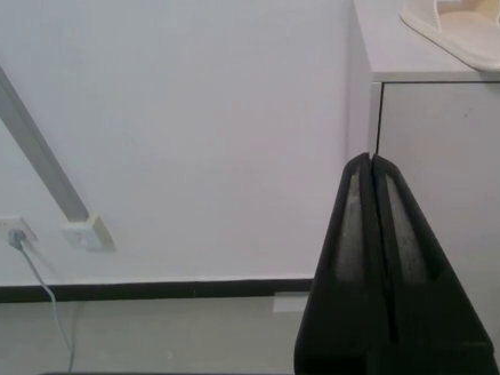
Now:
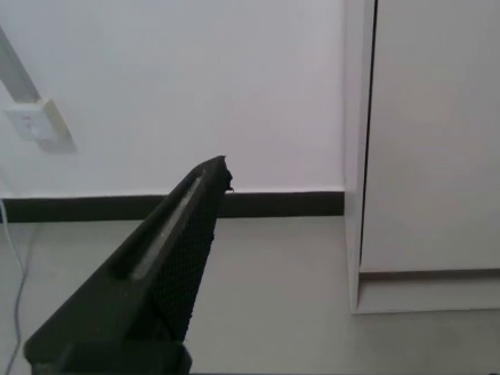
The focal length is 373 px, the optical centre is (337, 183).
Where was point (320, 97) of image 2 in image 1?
[323, 215]
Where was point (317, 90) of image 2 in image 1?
[322, 211]
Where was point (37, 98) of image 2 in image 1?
[86, 217]
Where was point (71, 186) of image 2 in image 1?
[109, 275]
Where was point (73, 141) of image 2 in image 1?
[114, 245]
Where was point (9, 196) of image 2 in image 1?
[55, 283]
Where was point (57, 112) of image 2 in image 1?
[103, 225]
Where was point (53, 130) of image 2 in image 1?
[99, 242]
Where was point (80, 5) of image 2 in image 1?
[128, 158]
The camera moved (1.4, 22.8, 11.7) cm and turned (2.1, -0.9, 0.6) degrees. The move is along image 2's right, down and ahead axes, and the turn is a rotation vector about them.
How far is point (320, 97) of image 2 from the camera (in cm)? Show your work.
Match in image 1: (323, 215)
Lens distortion: small
Without the rotation = (323, 215) rotated by (-2.1, 0.9, -0.6) degrees = (329, 229)
Disparity in y = 229 − 97 = 132 px
Pixels from centre = 229 − 183 = 46 px
Depth = (focal length × move down − pixels from centre × move ahead) ÷ disparity = (373 × 22.8 − 46 × 11.7) ÷ 132 = (8504.4 − 538.2) ÷ 132 = 7966.2 ÷ 132 = 60.4 cm
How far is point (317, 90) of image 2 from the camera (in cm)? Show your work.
Match in image 1: (322, 211)
Lens distortion: small
Without the rotation = (322, 211) rotated by (-2.1, 0.9, -0.6) degrees = (328, 225)
Disparity in y = 225 − 90 = 135 px
Pixels from centre = 225 − 183 = 42 px
Depth = (focal length × move down − pixels from centre × move ahead) ÷ disparity = (373 × 22.8 − 42 × 11.7) ÷ 135 = (8504.4 − 491.4) ÷ 135 = 8013 ÷ 135 = 59.4 cm
